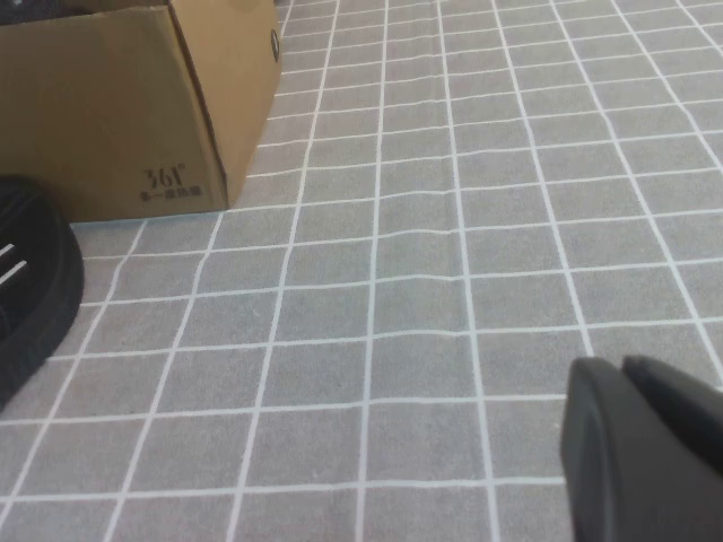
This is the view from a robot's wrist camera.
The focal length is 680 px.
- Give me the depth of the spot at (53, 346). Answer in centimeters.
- The spot at (53, 346) sits about 34.0 cm away.
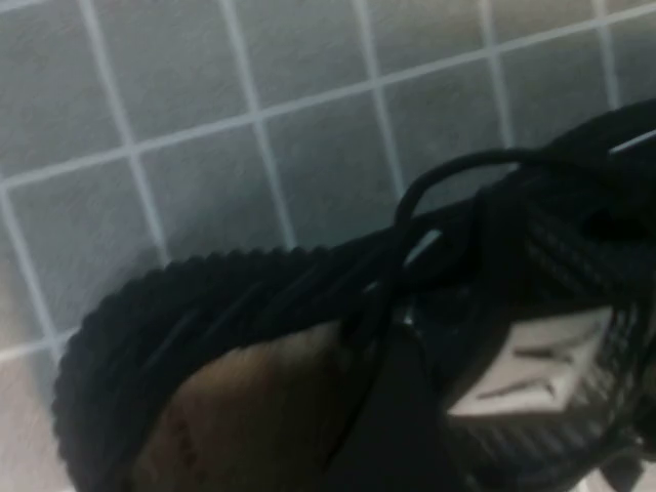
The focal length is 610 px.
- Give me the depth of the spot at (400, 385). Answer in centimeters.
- The spot at (400, 385) sits about 8.5 cm away.
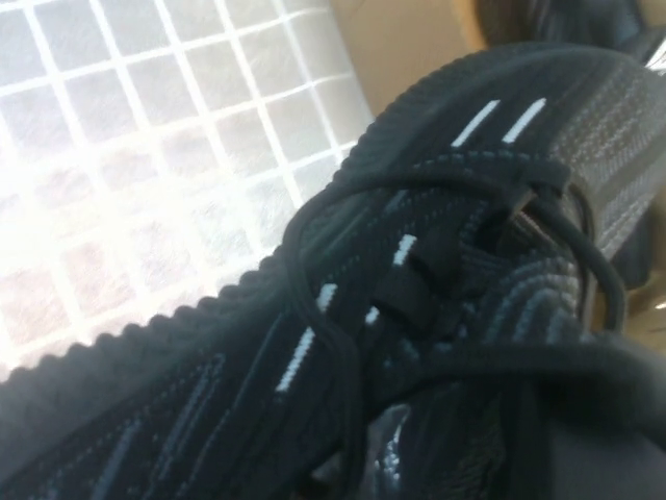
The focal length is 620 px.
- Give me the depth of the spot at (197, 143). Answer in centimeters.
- The spot at (197, 143) sits about 41.1 cm away.
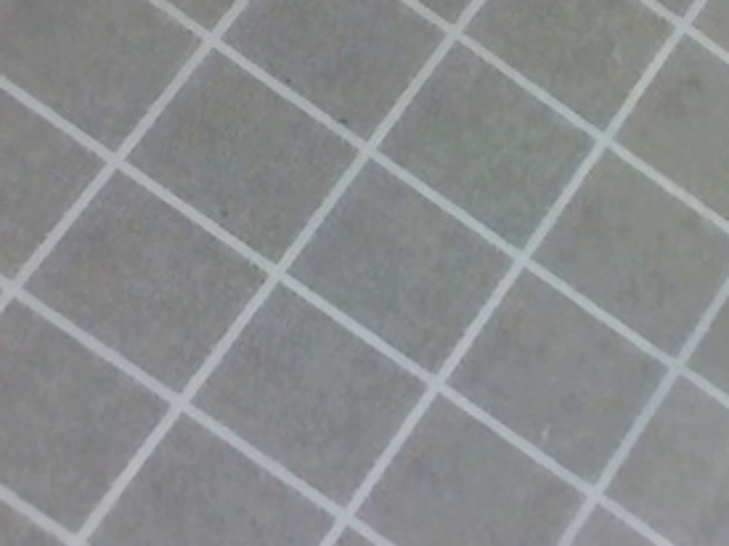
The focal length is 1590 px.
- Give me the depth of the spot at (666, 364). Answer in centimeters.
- The spot at (666, 364) sits about 40.2 cm away.
